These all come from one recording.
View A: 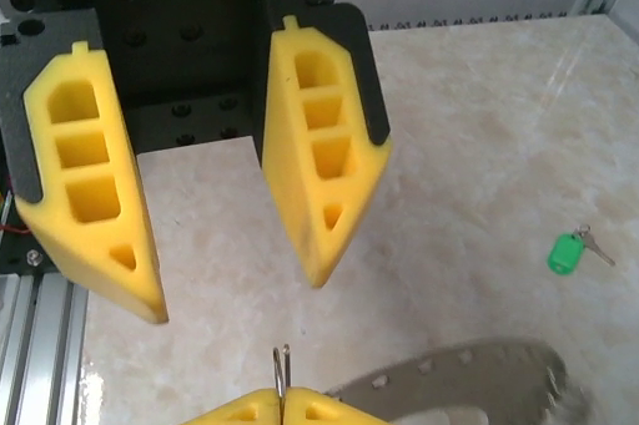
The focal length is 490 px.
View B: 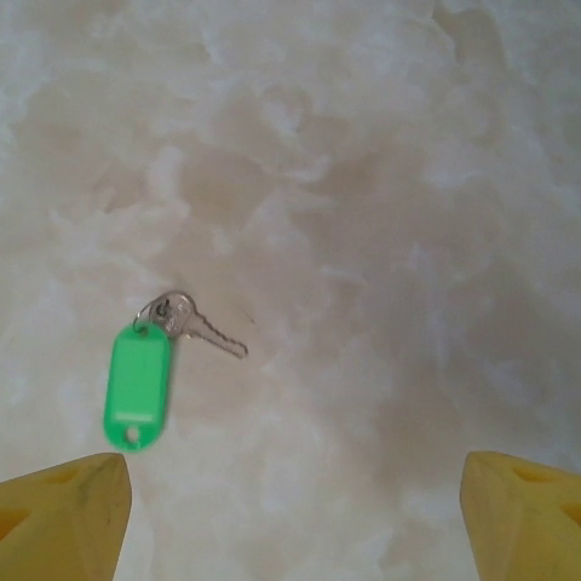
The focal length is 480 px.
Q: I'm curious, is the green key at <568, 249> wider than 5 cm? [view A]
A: No
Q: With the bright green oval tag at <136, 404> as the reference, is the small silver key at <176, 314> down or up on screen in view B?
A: up
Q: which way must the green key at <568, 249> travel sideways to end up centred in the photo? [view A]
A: left
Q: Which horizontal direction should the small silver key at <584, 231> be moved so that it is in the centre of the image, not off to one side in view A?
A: left
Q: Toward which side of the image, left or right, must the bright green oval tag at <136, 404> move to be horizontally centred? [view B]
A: right
